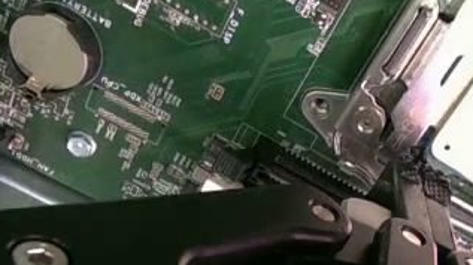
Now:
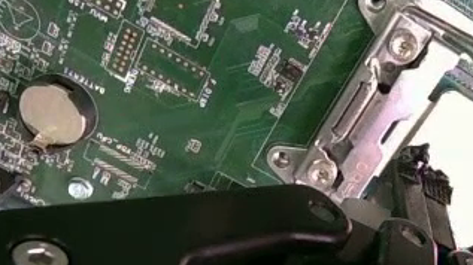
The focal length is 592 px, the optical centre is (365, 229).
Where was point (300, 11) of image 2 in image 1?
out of view
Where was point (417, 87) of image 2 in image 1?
out of view
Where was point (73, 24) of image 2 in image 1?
out of view
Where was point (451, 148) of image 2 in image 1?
out of view
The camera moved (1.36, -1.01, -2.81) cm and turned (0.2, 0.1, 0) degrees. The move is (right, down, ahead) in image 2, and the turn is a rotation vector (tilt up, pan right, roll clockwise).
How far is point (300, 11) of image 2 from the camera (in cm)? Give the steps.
In image 1: out of view, so can't triangulate
Depth by eye ≈ 16.4 cm
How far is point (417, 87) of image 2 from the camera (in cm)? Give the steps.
In image 1: out of view, so can't triangulate
Depth by eye ≈ 16.5 cm
